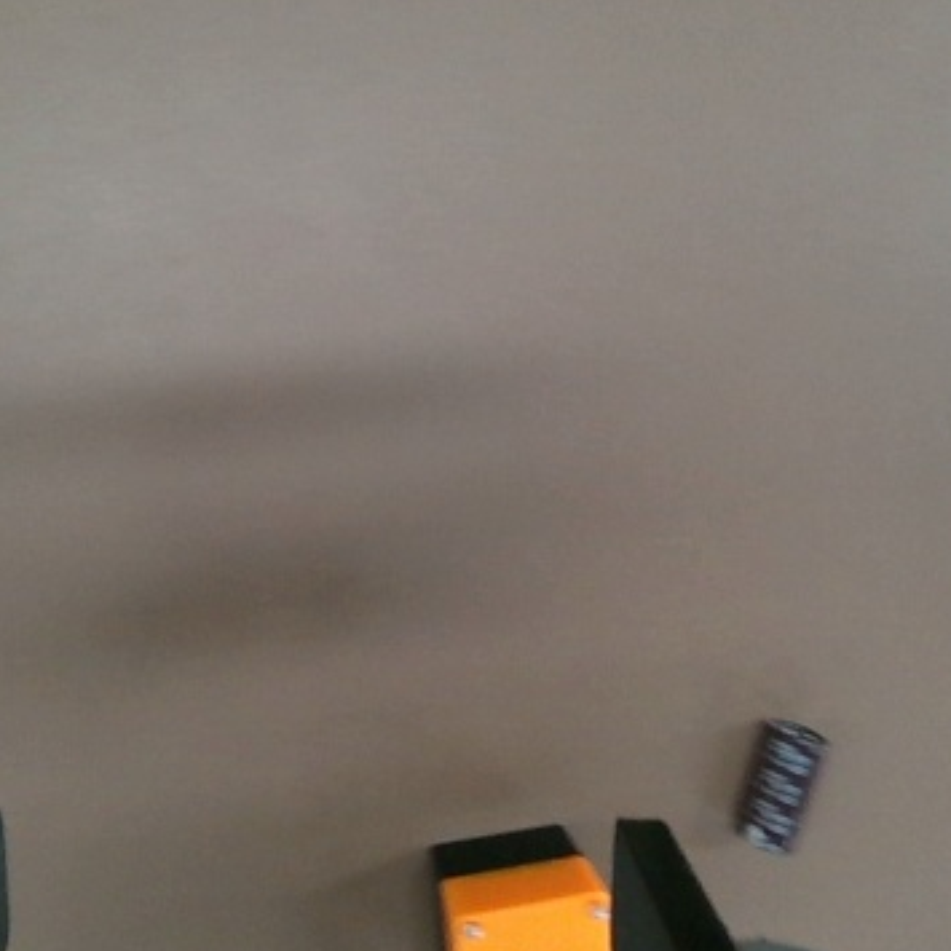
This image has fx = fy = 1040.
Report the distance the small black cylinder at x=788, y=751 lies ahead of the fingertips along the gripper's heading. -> 13.4 in
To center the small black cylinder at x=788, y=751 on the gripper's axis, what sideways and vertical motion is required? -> Right: 8.5 in, down: 4.9 in
